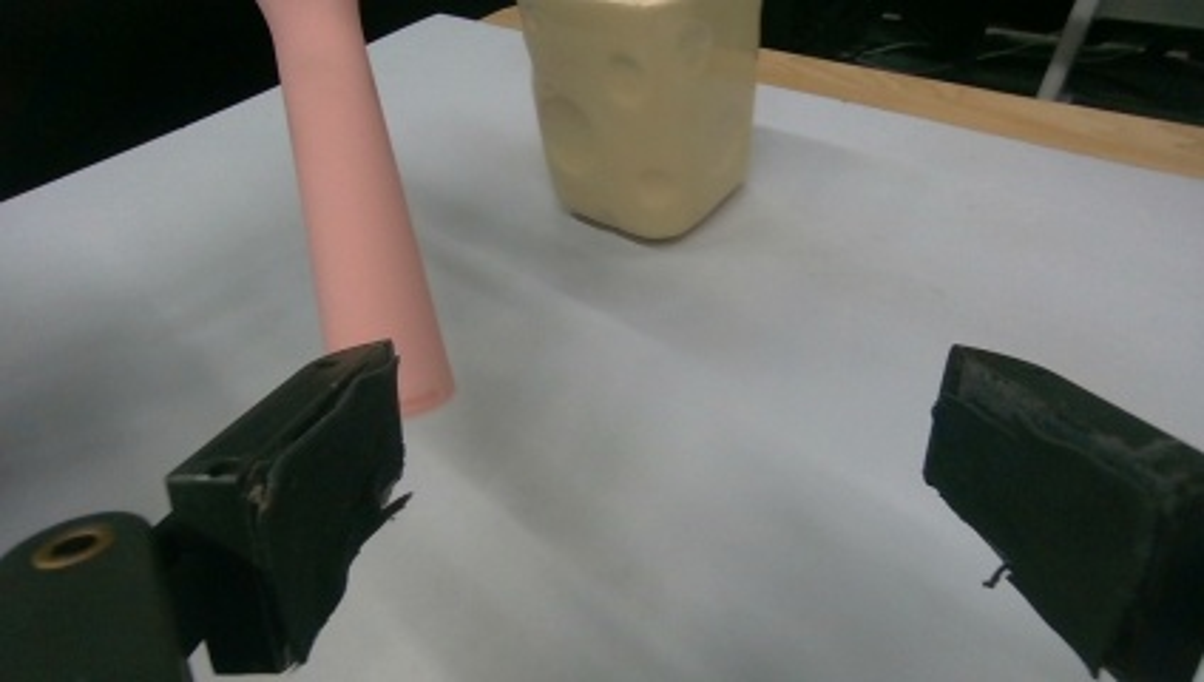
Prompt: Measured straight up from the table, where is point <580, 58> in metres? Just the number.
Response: 0.088

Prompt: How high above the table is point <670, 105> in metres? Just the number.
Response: 0.072

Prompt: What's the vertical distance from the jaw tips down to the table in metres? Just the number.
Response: 0.098

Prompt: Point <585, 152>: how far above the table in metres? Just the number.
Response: 0.045

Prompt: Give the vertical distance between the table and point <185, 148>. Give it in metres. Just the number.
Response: 0.000

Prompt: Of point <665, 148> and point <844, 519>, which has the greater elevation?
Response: point <665, 148>

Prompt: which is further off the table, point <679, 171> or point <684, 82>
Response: point <684, 82>

